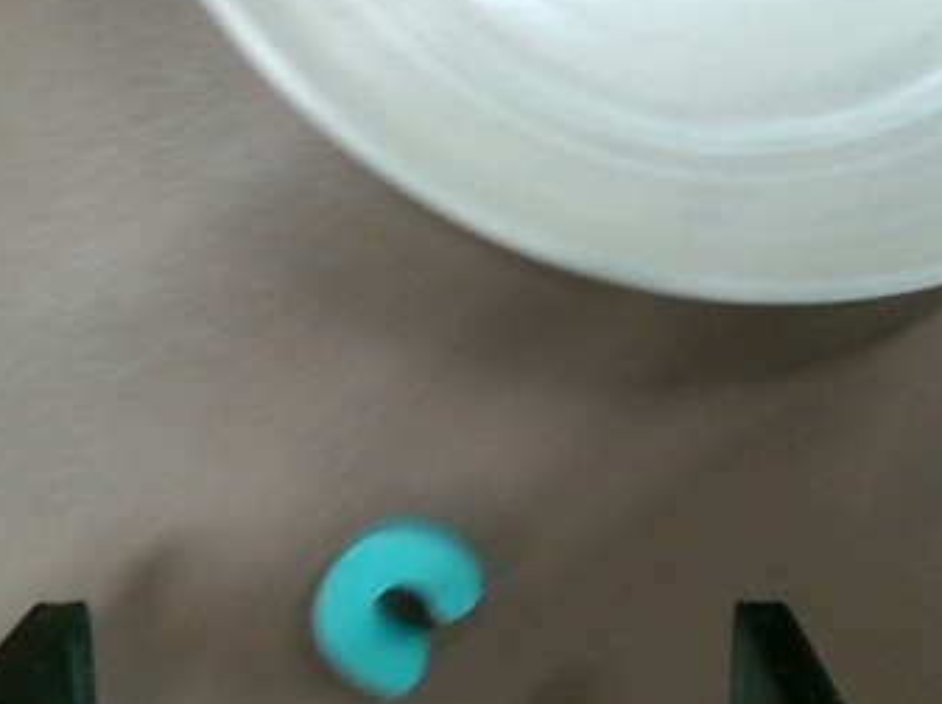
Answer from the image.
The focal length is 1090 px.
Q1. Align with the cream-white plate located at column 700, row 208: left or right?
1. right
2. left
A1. 1.

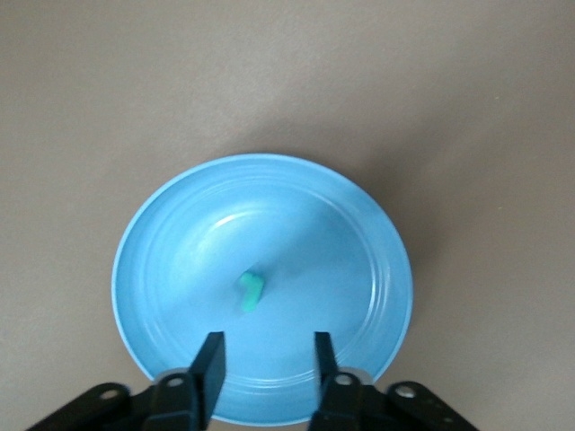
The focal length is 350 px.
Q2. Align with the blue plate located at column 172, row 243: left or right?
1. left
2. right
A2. 1.

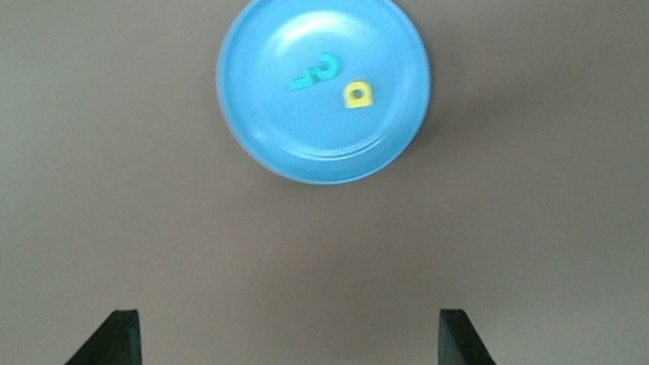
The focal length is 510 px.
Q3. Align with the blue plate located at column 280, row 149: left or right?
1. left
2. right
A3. 1.

